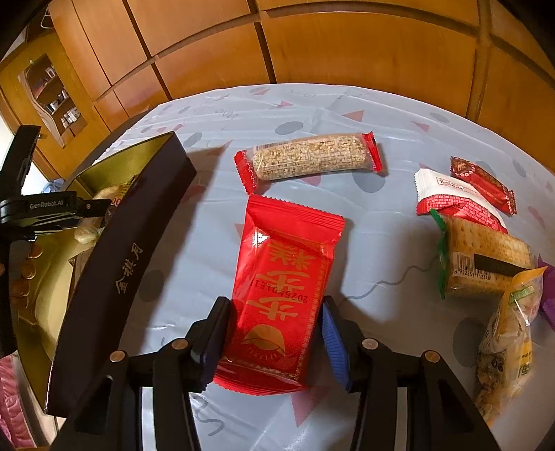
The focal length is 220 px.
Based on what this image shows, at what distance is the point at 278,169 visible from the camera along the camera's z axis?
166 millimetres

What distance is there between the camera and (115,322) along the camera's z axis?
0.12 m

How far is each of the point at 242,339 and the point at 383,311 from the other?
7.6cm

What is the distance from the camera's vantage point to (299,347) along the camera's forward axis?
0.09m

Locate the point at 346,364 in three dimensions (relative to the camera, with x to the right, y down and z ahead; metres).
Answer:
(0.025, 0.049, 0.064)

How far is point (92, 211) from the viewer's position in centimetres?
16.6

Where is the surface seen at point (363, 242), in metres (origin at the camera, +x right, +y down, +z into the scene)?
(0.055, 0.010, 0.132)

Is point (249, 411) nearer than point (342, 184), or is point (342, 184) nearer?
point (249, 411)

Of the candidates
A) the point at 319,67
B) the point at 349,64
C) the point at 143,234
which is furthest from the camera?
the point at 319,67

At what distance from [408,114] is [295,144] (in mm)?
182

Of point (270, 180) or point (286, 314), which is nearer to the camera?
point (286, 314)

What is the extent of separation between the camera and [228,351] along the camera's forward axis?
86mm

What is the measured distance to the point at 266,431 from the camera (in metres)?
0.07

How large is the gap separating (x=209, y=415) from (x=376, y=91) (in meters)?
0.41

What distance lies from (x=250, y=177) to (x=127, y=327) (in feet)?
0.50

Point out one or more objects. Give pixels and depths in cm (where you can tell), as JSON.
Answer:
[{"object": "red snack packet", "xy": [283, 291], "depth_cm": 10.1}, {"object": "red-ended wrapper", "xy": [308, 156], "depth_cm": 16.1}, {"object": "cracker pack", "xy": [486, 262]}, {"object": "box", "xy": [119, 267], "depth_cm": 12.6}, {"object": "small red packet", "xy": [486, 184]}, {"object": "yellow bag", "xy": [508, 337]}]

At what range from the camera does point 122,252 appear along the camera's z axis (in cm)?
13.0

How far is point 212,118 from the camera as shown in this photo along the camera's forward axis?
0.31 m
